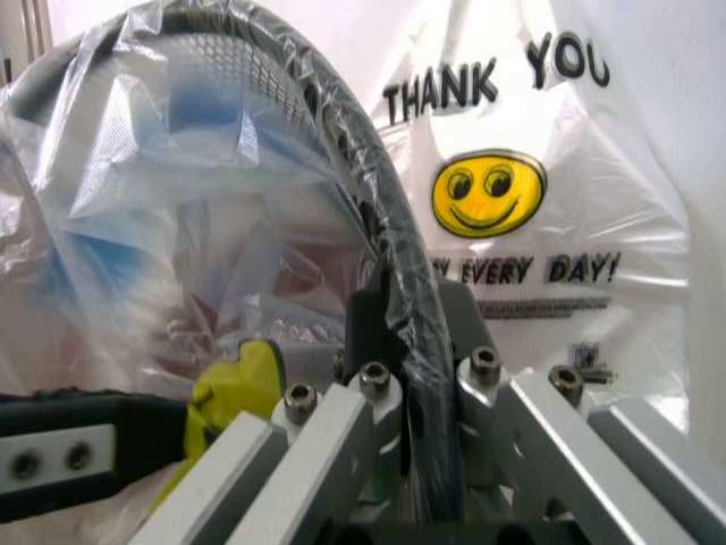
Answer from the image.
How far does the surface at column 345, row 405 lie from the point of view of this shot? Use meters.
roughly 0.077 m
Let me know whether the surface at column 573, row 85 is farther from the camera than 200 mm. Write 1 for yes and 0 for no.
1
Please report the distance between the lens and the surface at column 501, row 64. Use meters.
roughly 0.349 m
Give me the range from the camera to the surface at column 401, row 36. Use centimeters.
roughly 41.3 cm
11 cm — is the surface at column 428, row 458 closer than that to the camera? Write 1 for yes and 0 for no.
1
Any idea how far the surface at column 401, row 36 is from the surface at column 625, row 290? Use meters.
roughly 0.295 m
